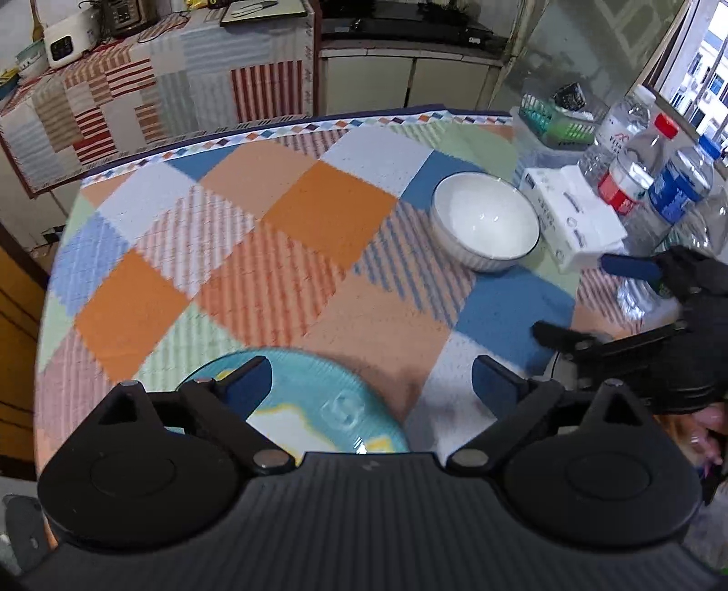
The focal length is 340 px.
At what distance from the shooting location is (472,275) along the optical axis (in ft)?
1.17

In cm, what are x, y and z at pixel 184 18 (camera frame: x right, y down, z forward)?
(-67.6, -97.2, 82.7)

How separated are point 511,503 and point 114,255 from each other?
44.8 cm

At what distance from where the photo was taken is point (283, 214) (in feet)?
1.24

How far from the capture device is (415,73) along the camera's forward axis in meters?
1.10

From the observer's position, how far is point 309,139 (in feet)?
1.49

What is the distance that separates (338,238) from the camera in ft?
1.21

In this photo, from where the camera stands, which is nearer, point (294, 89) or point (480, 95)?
point (294, 89)

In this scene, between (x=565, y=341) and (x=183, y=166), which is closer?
(x=565, y=341)

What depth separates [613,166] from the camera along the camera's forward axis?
0.34 m

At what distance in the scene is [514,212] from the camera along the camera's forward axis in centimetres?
34.7

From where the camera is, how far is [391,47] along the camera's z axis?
1.00 m

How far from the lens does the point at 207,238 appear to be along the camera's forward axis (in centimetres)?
35.5

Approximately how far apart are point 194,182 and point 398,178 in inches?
10.75

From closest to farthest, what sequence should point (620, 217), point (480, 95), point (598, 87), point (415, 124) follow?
point (620, 217)
point (415, 124)
point (598, 87)
point (480, 95)

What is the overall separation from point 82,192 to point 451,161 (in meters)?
0.58

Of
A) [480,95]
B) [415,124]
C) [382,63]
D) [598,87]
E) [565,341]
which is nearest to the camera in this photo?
[565,341]

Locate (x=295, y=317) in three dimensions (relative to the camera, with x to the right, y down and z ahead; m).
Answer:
(-0.069, 0.034, 0.316)

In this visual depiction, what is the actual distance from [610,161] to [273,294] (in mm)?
457

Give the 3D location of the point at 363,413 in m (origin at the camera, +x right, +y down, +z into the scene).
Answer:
(-0.003, 0.099, 0.242)

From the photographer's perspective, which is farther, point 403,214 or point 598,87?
point 598,87

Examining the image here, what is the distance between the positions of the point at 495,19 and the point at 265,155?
1.34 metres

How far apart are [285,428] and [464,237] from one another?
272 mm
